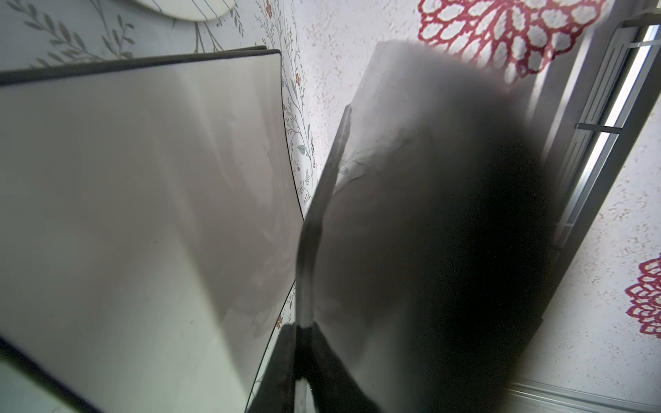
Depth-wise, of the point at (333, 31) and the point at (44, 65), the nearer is the point at (44, 65).
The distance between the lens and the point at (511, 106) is 0.35 m.
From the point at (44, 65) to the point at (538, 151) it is 0.53 m.
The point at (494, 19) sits 0.31 m from the camera.
